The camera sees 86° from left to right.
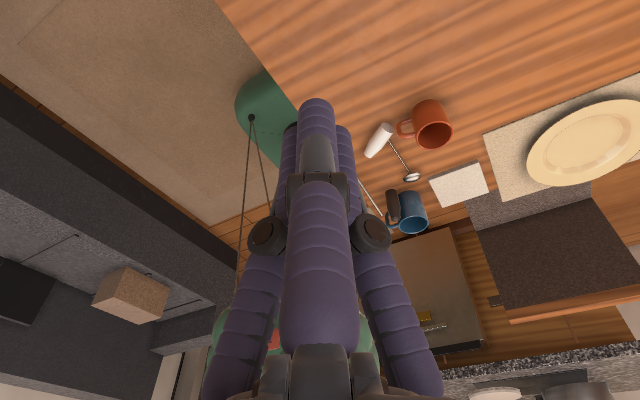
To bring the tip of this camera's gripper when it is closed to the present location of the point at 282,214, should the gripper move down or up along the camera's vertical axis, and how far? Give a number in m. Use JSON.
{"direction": "down", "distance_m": 0.025}

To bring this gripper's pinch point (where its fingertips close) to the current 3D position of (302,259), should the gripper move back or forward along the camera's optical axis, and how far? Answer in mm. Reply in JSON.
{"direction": "back", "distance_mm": 69}

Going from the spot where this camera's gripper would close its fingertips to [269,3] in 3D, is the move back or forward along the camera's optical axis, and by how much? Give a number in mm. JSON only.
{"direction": "forward", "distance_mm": 474}

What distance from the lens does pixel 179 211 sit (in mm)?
2098

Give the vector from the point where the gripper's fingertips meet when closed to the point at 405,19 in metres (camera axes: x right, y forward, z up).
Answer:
(0.156, 0.494, 0.306)

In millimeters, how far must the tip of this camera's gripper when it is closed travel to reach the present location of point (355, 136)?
709

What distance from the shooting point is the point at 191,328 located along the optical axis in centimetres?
209.4

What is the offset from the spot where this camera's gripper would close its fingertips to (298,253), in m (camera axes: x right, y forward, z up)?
(-0.003, -0.067, -0.031)

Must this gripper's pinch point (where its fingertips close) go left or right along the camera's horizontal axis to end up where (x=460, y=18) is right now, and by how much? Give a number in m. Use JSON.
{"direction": "right", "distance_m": 0.255}

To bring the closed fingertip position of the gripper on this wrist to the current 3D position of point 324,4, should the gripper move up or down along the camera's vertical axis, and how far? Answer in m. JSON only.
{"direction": "up", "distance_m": 0.323}

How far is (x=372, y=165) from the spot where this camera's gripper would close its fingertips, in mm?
777

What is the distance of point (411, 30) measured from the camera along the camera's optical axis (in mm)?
640

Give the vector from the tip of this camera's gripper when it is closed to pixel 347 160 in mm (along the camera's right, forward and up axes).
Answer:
(11, -8, -7)

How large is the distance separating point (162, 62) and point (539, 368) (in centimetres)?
212.6

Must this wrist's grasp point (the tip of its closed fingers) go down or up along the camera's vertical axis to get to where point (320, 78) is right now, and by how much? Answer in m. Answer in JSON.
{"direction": "up", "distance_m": 0.230}

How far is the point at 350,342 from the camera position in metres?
0.053

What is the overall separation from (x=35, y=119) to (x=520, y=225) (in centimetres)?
219.3

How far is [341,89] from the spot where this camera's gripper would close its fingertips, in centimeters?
63.7

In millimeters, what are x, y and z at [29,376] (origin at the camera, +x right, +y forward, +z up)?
(-1376, 1634, -836)

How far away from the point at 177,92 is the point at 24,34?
582mm
